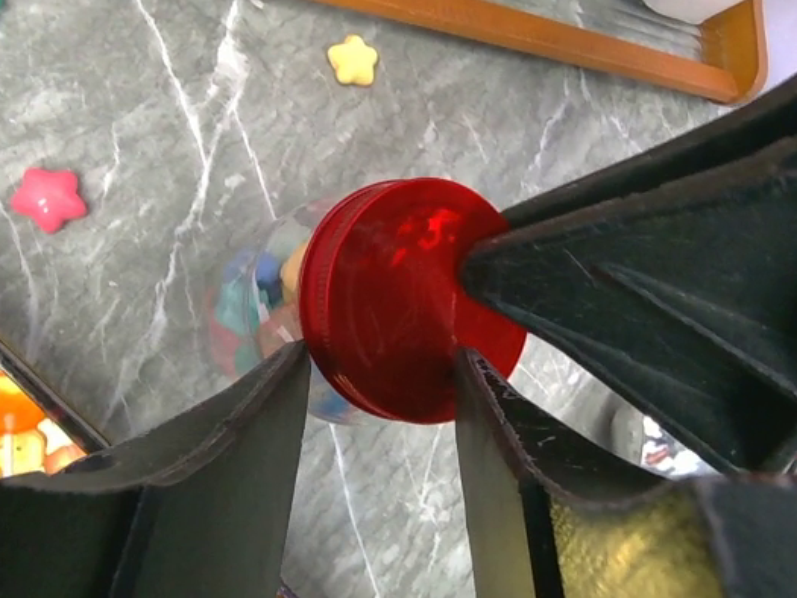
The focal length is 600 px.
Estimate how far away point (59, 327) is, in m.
0.223
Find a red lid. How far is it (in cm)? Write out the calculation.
Location: (386, 311)
Edge pixels: (390, 183), (427, 423)
Apparent size = sqrt((427 - 390)^2 + (423 - 183)^2) = 243 px
Physical size: about 6.0 cm
Distance = focal length * physical size / apparent size = 600 * 6.0 / 243 = 14.8 cm
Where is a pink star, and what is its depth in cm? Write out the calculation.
Location: (46, 195)
Edge pixels: (36, 222), (70, 171)
Apparent size = sqrt((70 - 36)^2 + (222 - 171)^2) = 61 px
Physical size: about 2.2 cm
Distance = focal length * physical size / apparent size = 600 * 2.2 / 61 = 21.6 cm
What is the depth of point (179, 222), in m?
0.247
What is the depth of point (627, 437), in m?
0.354
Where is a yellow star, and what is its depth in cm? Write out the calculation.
Location: (352, 61)
Edge pixels: (352, 35), (352, 84)
Apparent size = 84 - 35 = 49 px
Physical size: about 2.2 cm
Distance = focal length * physical size / apparent size = 600 * 2.2 / 49 = 26.9 cm
